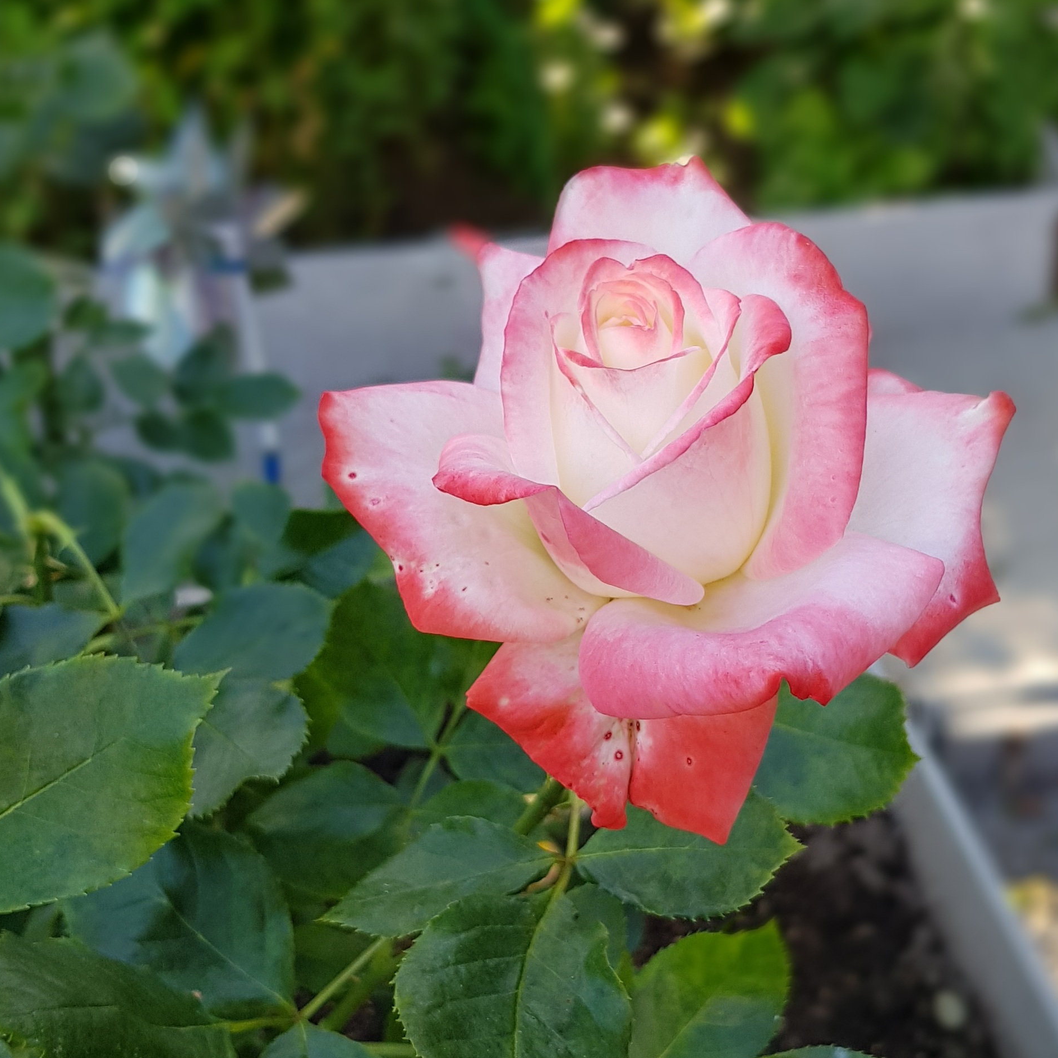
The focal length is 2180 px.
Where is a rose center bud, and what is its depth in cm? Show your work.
Position in the image: (654, 417)
Opposite edges: (609, 256), (709, 582)
Apparent size = √((709 - 609)² + (582 - 256)²) = 341 px
Physical size ≈ 5.3 cm
Depth = focal length × physical size / apparent size = 2180 × 5.3 / 341 = 33.9 cm
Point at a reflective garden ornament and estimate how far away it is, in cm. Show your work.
Position in the image: (195, 247)
Opposite edges: (186, 111), (267, 478)
Apparent size = √((267 - 186)² + (478 - 111)²) = 376 px
Physical size ≈ 14.6 cm
Depth = focal length × physical size / apparent size = 2180 × 14.6 / 376 = 84.6 cm
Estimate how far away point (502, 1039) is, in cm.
34.9
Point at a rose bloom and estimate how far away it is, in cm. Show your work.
Position in the image: (668, 491)
Opposite edges: (484, 356), (912, 661)
Apparent size = √((912 - 484)² + (661 - 356)²) = 526 px
Physical size ≈ 8.3 cm
Depth = focal length × physical size / apparent size = 2180 × 8.3 / 526 = 34.4 cm
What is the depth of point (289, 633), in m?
0.43
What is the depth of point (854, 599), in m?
0.33
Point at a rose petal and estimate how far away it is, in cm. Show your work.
Position in the image: (757, 636)
Opposite edges: (584, 681), (937, 582)
Apparent size = √((937 - 584)² + (681 - 582)²) = 367 px
Physical size ≈ 5.5 cm
Depth = focal length × physical size / apparent size = 2180 × 5.5 / 367 = 32.7 cm
